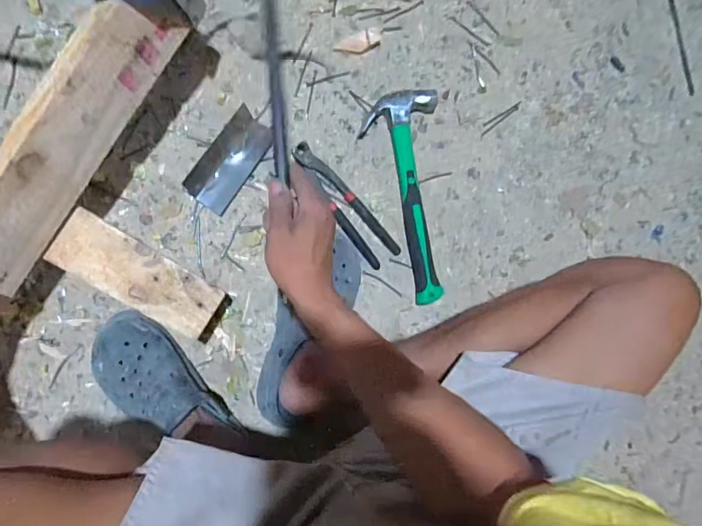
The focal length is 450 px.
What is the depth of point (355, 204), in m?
0.679
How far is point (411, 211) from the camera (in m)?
0.685
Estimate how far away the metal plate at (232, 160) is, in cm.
66.5
